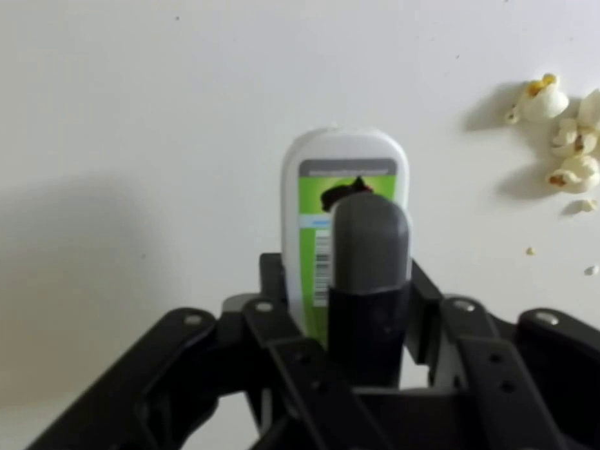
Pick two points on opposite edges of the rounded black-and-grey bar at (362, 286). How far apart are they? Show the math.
True span ≈ 2.1 cm
Edge pixels: (330, 285), (409, 289)
Span in the image = √((409 - 330)² + (289 - 285)²) = 79 px
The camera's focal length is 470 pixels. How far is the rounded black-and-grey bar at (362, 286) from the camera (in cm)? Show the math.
Distance = focal length × true span / span in the image = 470 × 2.1 / 79 = 12.5 cm
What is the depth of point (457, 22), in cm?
20.0
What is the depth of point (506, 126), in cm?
20.9
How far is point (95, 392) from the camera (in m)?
0.09
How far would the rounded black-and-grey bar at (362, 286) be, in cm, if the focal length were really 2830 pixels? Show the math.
Distance = focal length × true span / span in the image = 2830 × 2.1 / 79 = 75.2 cm
